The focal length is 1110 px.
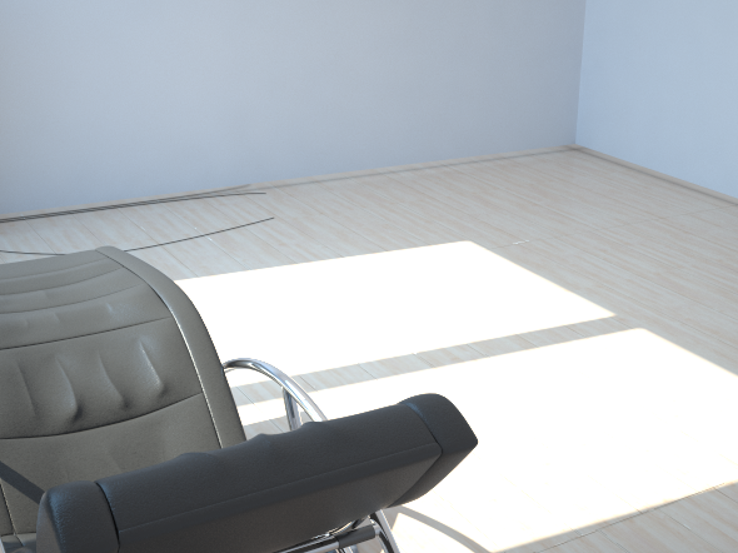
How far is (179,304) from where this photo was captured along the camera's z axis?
10.5ft

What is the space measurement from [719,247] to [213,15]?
3139 millimetres

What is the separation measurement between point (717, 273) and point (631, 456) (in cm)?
207

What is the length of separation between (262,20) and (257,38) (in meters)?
0.11

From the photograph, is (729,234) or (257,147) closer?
(729,234)

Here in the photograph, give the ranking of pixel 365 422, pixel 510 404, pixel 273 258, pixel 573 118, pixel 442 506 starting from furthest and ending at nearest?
pixel 573 118, pixel 273 258, pixel 510 404, pixel 442 506, pixel 365 422

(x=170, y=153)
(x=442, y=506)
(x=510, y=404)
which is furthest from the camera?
(x=170, y=153)

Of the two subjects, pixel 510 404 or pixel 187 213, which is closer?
pixel 510 404

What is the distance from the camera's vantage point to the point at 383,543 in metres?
2.43

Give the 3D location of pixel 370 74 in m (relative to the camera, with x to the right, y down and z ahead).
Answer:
(0.01, -1.28, 7.04)

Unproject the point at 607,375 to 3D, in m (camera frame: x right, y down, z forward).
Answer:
(0.96, 0.40, 4.39)

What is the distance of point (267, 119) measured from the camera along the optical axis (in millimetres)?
6790

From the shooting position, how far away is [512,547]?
10.7 feet

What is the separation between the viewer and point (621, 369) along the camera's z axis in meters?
4.44

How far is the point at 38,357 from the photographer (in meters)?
3.01

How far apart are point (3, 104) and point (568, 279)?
3108 millimetres

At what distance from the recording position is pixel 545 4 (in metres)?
7.53

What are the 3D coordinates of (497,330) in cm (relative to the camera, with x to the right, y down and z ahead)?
(56, 24, 482)

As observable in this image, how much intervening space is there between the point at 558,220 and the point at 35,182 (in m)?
2.92

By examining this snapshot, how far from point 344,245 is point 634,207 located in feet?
6.31

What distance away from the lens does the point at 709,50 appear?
673cm

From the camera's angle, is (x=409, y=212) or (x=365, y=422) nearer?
(x=365, y=422)

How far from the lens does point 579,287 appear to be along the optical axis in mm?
5340
